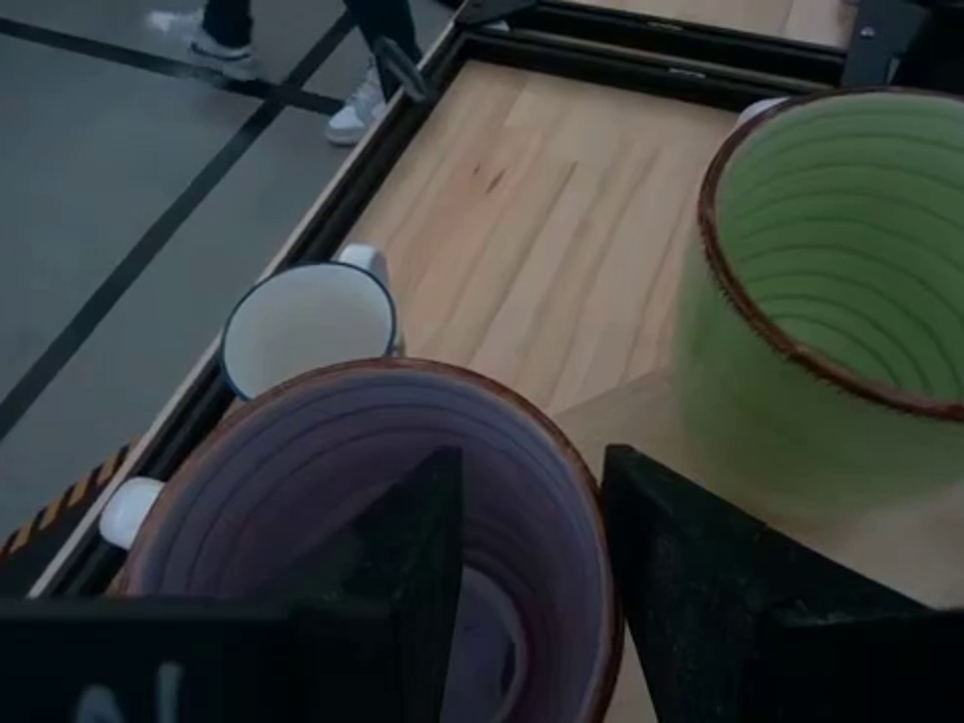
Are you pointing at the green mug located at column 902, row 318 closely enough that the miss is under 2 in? No.
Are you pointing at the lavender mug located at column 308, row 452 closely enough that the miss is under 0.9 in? No.
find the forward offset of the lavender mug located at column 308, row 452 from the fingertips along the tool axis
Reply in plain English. In the pointing direction, the distance still to close between the jaws and the lavender mug located at column 308, row 452 is 1.0 in.
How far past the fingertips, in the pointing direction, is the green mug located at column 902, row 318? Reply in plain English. Along the tool axis, the green mug located at column 902, row 318 sits beyond the tool tip by 3.0 in.
